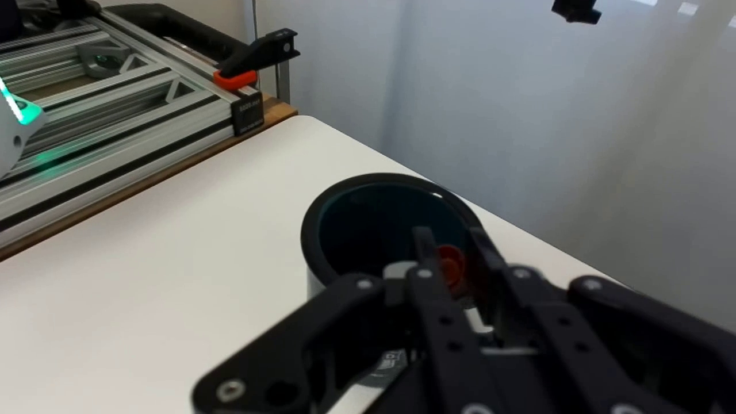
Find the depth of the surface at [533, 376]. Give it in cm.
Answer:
8.9
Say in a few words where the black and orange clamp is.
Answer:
on the corner of the metal frame
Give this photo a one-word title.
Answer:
Gripping
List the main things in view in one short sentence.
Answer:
A black gripper, a cup with a dark inside, a white tabletop and a metal frame are in view.
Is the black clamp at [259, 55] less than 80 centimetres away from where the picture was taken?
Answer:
Yes
